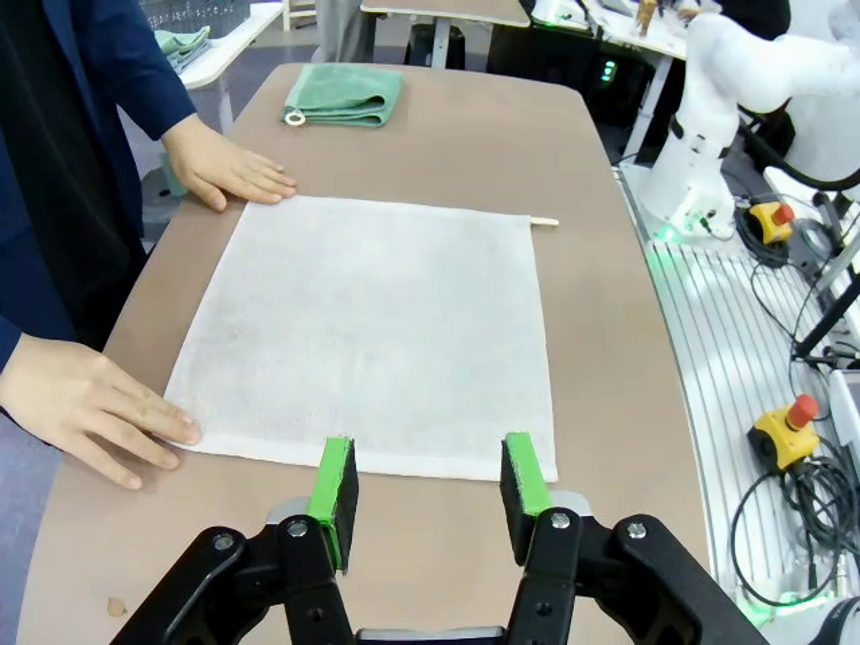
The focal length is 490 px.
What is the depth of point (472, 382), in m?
0.445
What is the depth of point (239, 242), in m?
0.528
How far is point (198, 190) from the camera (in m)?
0.545
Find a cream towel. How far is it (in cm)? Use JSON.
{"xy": [376, 323], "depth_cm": 47.6}
